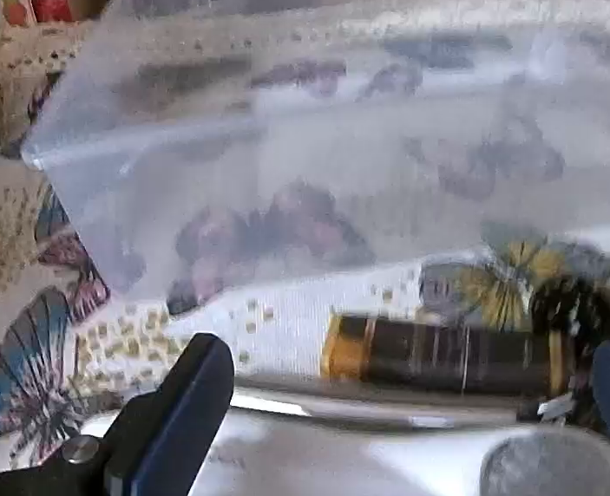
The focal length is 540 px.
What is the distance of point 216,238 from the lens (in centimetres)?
17.8

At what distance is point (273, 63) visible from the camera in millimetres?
320

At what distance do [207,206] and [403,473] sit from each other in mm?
97

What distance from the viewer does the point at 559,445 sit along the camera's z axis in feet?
0.375

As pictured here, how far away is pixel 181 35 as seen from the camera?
301 millimetres

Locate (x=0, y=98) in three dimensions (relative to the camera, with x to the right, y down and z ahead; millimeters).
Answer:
(-208, -91, 305)

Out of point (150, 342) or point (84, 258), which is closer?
point (150, 342)

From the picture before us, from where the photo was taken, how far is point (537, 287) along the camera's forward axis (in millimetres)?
181

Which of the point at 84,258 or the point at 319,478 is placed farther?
the point at 84,258

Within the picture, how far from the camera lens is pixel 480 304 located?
0.181 m

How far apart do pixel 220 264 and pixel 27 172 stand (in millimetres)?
147

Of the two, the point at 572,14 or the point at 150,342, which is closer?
the point at 150,342

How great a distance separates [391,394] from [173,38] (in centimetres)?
24.9

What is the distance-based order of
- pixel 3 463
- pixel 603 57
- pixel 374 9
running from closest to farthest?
pixel 3 463 → pixel 603 57 → pixel 374 9

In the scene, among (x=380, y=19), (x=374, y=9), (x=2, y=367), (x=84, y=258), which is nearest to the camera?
(x=2, y=367)

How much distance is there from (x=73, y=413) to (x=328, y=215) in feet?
0.370

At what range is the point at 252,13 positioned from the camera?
0.924 feet

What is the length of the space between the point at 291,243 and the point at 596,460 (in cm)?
11.8

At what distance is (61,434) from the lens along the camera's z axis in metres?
0.162

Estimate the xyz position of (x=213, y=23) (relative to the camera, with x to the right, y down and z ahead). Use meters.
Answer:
(-0.058, -0.129, 0.292)

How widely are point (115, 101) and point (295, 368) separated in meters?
0.140

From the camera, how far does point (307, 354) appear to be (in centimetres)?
17.7

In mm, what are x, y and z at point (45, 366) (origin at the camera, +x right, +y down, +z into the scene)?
(-98, 45, 180)
